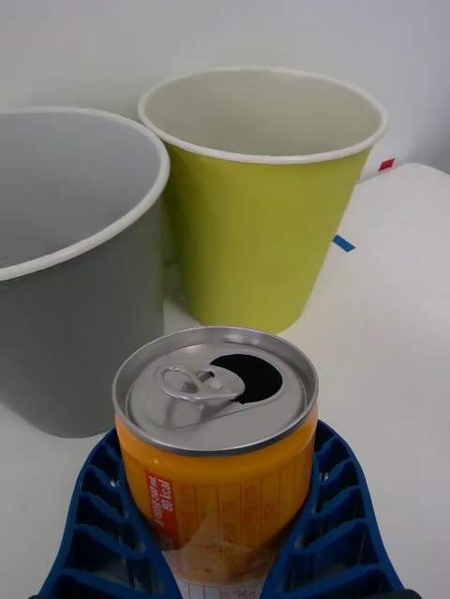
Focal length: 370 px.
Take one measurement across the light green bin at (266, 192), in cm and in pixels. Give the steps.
Physical span ≈ 25.5 cm
Edge pixels: (183, 290), (283, 69)
Span in pixels = sqrt((283 - 183)^2 + (290 - 69)^2) = 243 px
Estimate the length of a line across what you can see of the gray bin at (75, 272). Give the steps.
Physical span ≈ 28.4 cm
Edge pixels: (84, 109), (84, 437)
Span in pixels = 437 - 109 = 328 px
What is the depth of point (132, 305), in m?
0.253
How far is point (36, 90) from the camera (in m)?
0.300
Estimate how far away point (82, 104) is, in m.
0.327
